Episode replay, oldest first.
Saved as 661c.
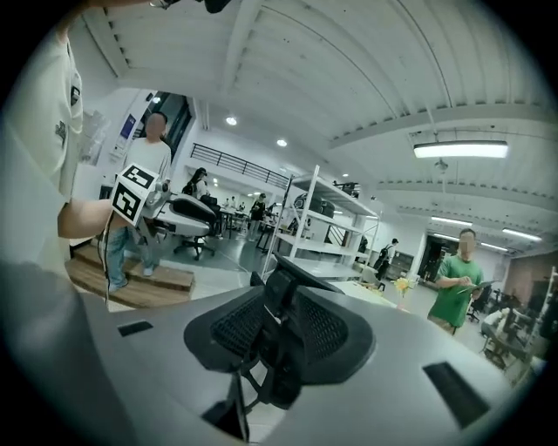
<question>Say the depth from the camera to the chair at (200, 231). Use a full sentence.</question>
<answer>In camera coordinates, the chair at (200, 231) has a depth of 0.8 ft.</answer>
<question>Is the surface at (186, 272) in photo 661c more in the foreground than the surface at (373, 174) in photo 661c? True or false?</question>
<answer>true</answer>
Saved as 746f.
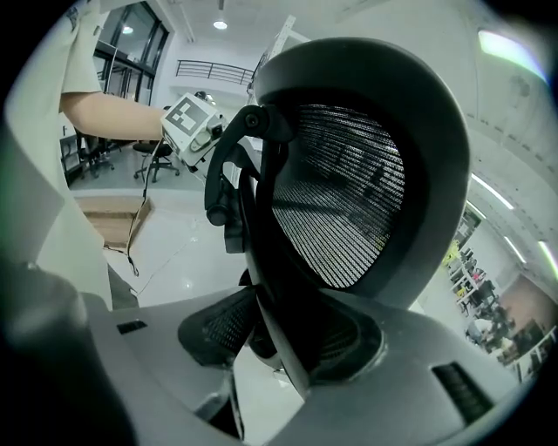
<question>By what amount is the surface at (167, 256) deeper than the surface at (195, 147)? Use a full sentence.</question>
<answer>Behind the surface at (195, 147), at a greater camera distance, sits the surface at (167, 256), by 2.6 ft.</answer>
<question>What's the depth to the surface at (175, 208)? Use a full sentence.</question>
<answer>Looking through the camera, the surface at (175, 208) is about 4.6 ft away.</answer>
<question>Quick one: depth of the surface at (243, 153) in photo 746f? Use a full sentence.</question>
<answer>From the lens, the surface at (243, 153) in photo 746f is about 0.8 ft away.</answer>
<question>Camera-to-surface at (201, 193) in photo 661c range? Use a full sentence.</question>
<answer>The depth at the surface at (201, 193) in photo 661c is 8.1 ft.</answer>
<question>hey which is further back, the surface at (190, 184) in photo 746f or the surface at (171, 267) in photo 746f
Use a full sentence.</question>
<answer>Depth comparison of the surface at (190, 184) in photo 746f and the surface at (171, 267) in photo 746f: the farther is the surface at (190, 184) in photo 746f.</answer>
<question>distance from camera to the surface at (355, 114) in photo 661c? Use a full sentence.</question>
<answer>From the lens, the surface at (355, 114) in photo 661c is about 4.6 ft away.</answer>
